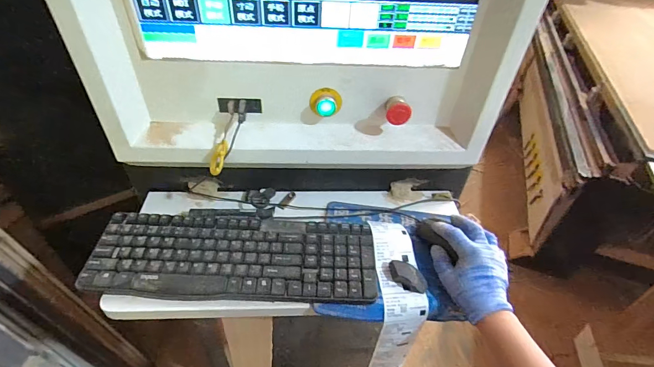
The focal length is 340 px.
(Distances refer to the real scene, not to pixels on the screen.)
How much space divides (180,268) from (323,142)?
0.270 m

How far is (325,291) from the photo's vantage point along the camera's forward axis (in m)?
0.459

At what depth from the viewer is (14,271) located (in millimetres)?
907

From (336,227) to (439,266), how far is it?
16.1 centimetres

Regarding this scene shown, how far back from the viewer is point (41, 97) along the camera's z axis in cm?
123.4

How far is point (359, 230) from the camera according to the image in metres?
0.531

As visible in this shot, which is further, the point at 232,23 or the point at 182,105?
the point at 182,105

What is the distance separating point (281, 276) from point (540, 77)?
260.0cm

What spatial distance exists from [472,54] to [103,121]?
0.505m

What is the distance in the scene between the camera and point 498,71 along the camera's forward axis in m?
0.456

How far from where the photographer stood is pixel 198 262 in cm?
47.4

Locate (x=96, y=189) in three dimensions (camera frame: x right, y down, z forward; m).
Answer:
(-1.001, 0.025, 1.486)

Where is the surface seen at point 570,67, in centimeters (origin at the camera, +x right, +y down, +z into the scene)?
(147.0, -70.1, 208.1)

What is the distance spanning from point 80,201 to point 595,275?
7.881ft

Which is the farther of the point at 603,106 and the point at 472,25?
the point at 603,106

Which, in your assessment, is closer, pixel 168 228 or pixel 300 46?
pixel 300 46

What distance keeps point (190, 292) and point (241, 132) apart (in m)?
0.231

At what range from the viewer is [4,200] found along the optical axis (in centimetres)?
128.0

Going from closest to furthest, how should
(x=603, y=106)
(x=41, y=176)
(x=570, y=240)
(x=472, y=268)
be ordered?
(x=472, y=268), (x=41, y=176), (x=603, y=106), (x=570, y=240)

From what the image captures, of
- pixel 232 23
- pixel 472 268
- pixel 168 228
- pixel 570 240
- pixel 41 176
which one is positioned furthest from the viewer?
pixel 570 240

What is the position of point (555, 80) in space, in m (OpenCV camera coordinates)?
(1.351, -0.610, 2.032)

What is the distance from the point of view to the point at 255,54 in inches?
17.75

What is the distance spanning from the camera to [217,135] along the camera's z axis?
1.655 ft
